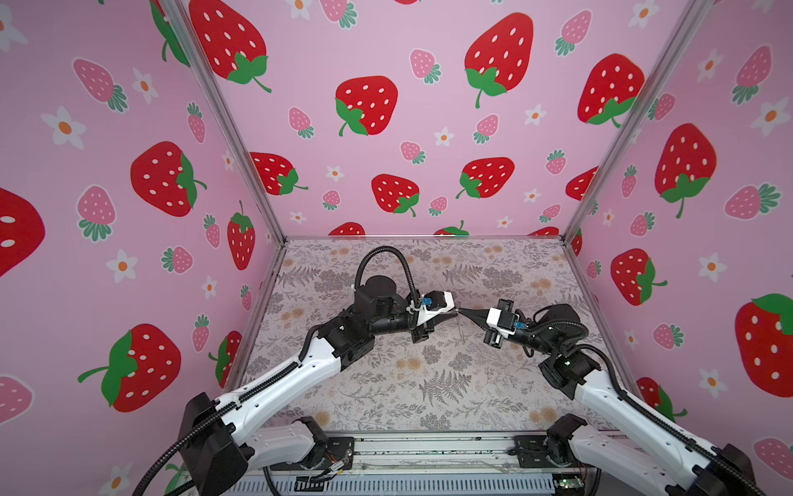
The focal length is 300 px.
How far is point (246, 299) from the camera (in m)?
1.03
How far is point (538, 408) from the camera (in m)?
0.83
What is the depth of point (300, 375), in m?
0.47
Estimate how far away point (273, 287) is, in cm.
109.6
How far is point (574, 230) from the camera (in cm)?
123.4
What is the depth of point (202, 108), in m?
0.81
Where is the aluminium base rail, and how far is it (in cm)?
(462, 463), 74.6 cm
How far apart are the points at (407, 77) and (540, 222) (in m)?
0.76
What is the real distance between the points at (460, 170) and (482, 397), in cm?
72.9
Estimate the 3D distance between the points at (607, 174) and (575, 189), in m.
0.11
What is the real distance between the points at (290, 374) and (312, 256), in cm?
77.6
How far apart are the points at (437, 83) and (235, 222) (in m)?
0.74
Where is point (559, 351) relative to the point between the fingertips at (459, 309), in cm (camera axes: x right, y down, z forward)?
17.1, 6.4, -9.4
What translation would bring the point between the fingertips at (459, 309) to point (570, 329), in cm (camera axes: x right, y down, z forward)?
17.8, 1.8, -12.2
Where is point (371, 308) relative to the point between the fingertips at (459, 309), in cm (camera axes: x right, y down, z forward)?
-17.5, -2.1, -13.0
